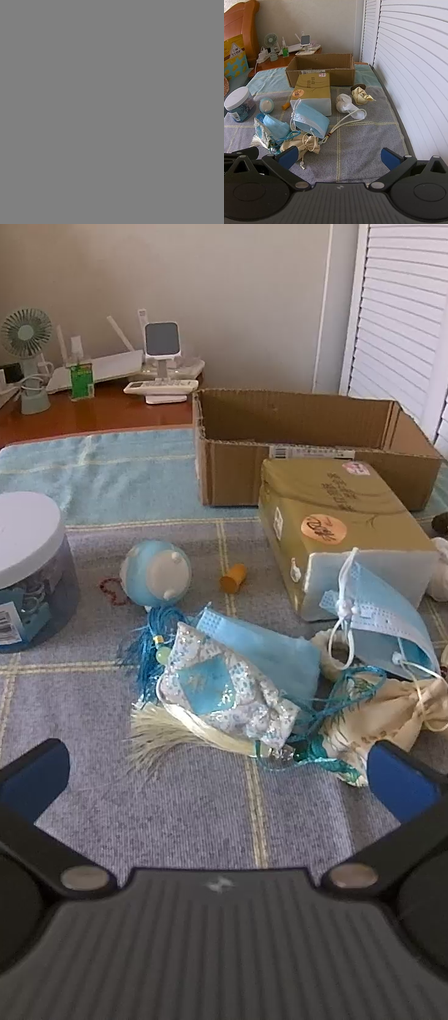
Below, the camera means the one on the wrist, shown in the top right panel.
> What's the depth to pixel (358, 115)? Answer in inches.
11.8 inches
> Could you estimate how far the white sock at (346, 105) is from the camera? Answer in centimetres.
30.2 centimetres
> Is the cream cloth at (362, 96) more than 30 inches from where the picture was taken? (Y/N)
N
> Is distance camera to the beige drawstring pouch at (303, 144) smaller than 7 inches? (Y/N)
N
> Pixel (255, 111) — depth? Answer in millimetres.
350 millimetres
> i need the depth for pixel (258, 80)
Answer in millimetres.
494 millimetres
